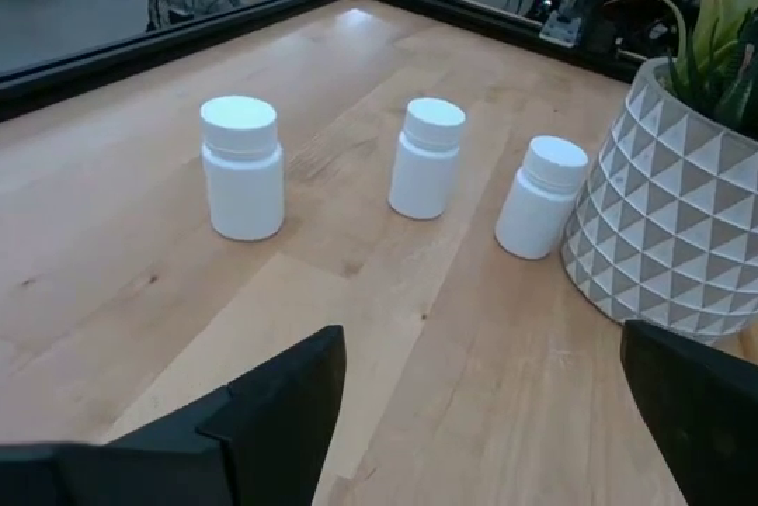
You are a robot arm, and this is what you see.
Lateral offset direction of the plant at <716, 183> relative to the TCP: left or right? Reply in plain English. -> In the photo, the plant at <716, 183> is found to the right of the gripper.
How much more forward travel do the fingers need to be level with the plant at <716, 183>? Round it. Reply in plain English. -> The remaining forward travel before the fingers are even with the plant at <716, 183> is 11 cm.
